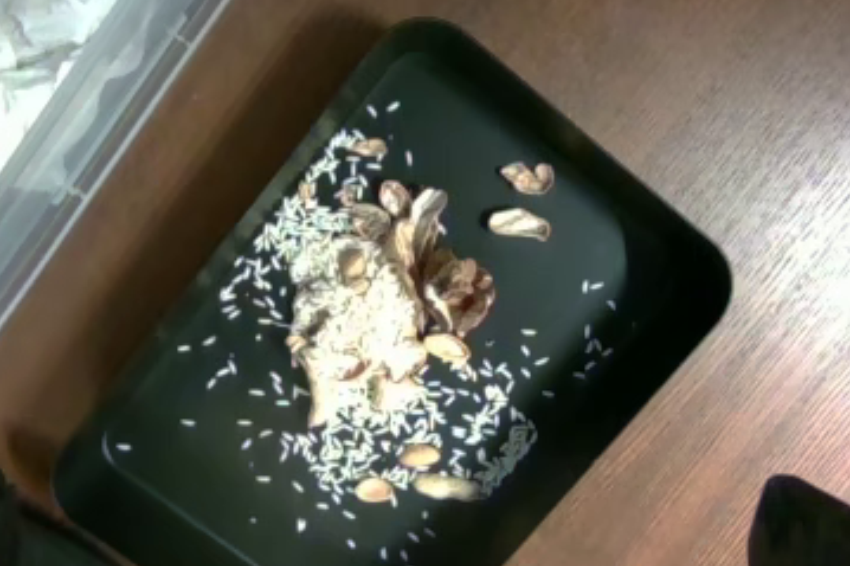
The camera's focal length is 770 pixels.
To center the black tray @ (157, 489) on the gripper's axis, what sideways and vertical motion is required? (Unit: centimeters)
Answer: 11.1 cm left; 20.1 cm down
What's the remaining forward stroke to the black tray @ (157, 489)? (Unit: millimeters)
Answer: Roughly 218 mm
